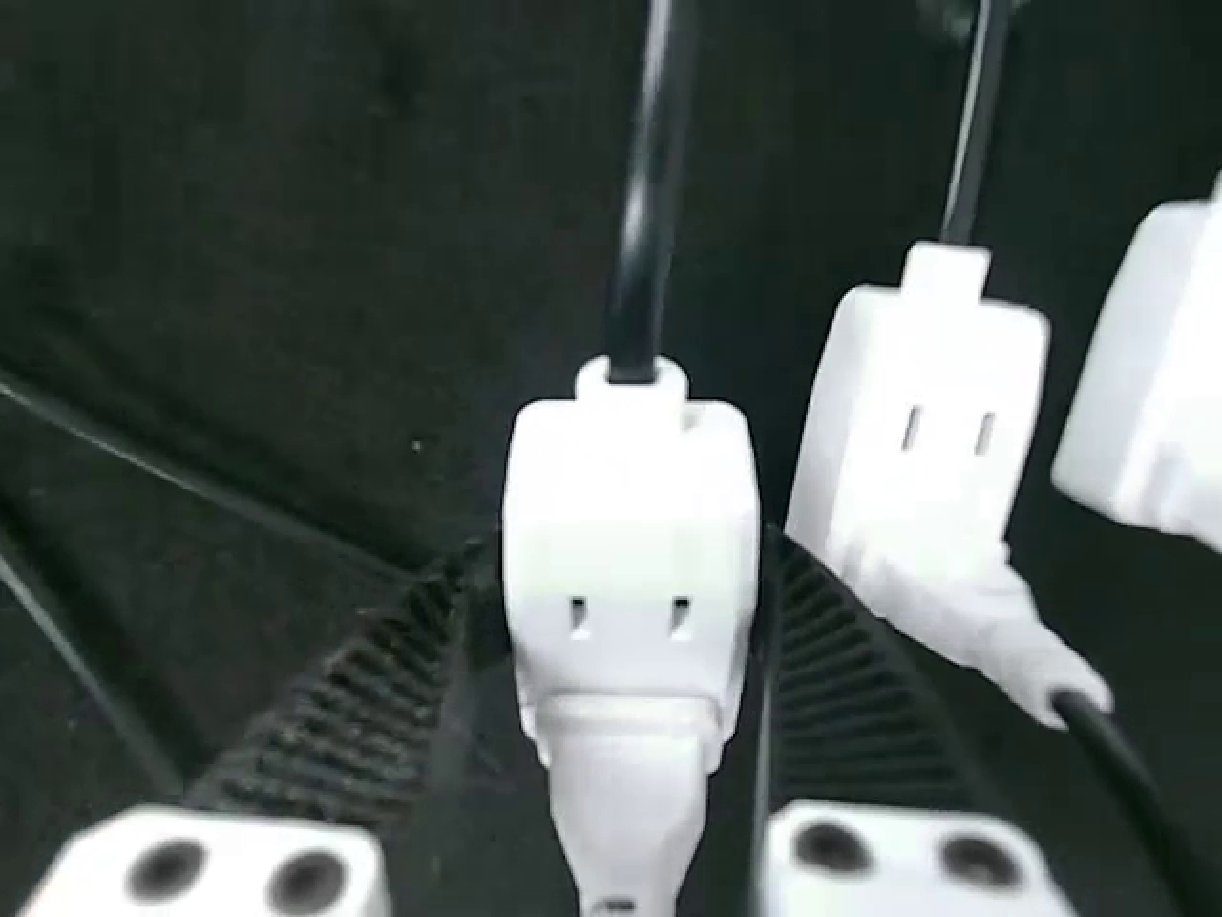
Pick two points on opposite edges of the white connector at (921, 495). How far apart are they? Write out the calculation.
Actual span ≈ 3.6 cm
Endpoints: (787, 518), (1018, 479)
Span in pixels = √((1018 - 787)² + (518 - 479)²) = 234 px
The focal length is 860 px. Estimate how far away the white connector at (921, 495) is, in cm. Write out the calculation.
Distance from the camera = focal length × actual span / span in pixels = 860 × 3.6 / 234 = 13.2 cm
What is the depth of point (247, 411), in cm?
14.5
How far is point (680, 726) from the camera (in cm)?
11.4
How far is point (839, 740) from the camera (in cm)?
9.1
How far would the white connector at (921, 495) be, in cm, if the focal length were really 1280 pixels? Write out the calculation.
Distance from the camera = focal length × actual span / span in pixels = 1280 × 3.6 / 234 = 19.7 cm
